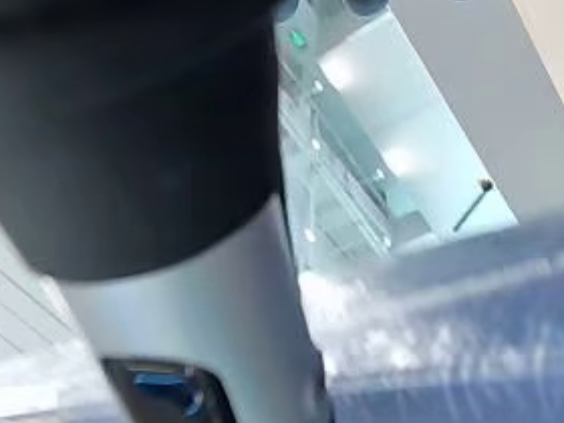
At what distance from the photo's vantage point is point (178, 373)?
0.274 feet

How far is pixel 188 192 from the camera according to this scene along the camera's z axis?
0.068m

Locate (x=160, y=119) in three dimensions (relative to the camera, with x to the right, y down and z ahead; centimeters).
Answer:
(-1.3, -1.0, 6.3)

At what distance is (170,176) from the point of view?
0.218ft

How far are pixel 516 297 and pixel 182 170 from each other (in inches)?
3.44

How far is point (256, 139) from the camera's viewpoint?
2.79 inches

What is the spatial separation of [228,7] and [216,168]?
0.018m

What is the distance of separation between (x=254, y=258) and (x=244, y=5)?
0.105 feet

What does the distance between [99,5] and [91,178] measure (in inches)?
0.73

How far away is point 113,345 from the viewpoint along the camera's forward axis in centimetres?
8.2

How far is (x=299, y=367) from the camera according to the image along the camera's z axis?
0.092 metres

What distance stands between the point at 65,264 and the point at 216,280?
18mm

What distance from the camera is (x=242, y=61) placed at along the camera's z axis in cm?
6.5

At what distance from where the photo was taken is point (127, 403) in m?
0.089

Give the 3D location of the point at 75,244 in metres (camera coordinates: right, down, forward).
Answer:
(-0.024, 0.004, 0.071)

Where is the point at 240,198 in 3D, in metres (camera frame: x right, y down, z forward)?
(-0.005, -0.002, 0.072)

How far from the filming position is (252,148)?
0.233 ft
